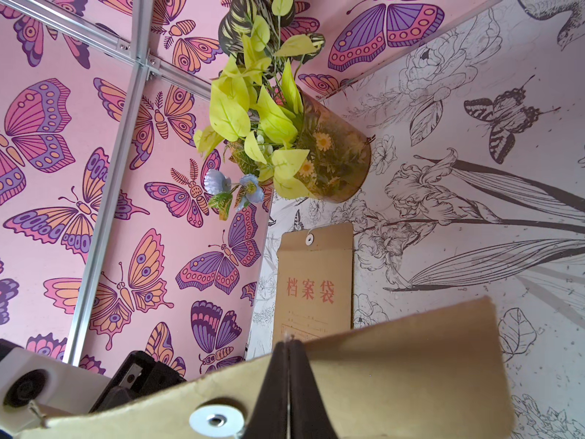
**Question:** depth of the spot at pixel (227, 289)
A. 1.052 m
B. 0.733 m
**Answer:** B

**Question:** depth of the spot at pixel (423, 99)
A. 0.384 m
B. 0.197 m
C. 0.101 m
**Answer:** A

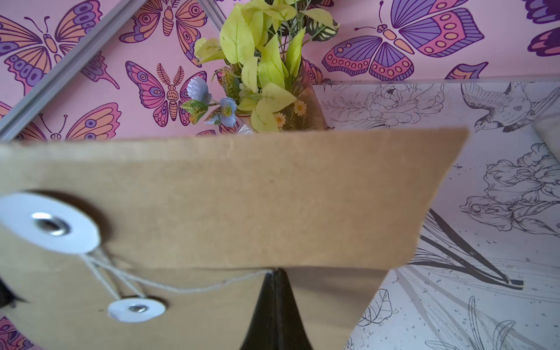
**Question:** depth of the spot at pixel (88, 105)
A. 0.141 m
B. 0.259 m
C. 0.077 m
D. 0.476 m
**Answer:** D

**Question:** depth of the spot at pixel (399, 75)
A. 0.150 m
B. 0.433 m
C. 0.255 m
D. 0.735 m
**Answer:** B

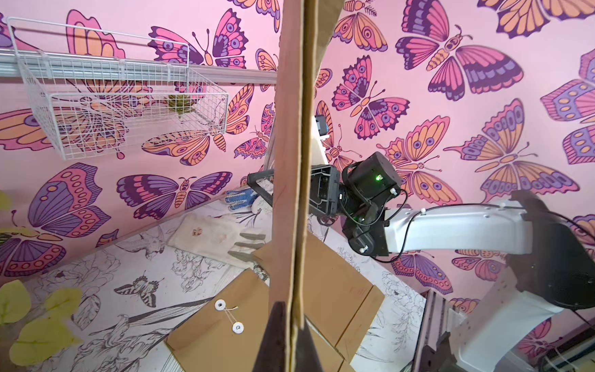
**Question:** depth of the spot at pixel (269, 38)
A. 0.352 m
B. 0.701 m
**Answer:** B

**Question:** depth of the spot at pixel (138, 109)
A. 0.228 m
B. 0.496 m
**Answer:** B

